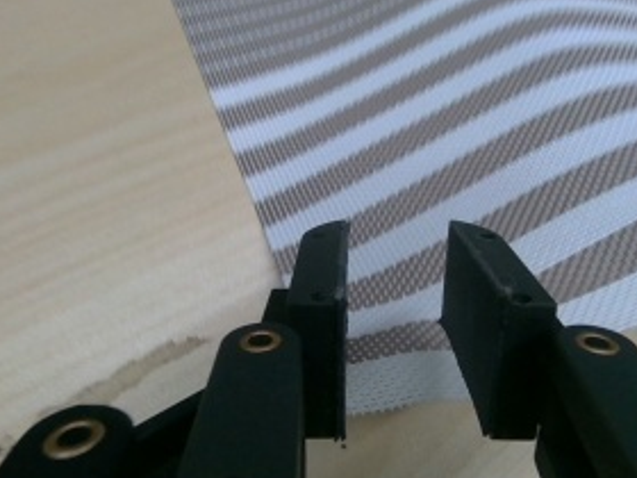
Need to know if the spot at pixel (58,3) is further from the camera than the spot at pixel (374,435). Yes.
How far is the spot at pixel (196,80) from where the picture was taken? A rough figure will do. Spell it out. Twenty centimetres.
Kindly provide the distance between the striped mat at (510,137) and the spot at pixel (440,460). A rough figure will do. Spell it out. Eleven centimetres.
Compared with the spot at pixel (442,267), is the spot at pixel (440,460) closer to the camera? Yes.
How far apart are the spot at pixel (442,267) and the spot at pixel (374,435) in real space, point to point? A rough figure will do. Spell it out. Five centimetres.
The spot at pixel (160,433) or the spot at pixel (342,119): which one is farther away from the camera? The spot at pixel (342,119).
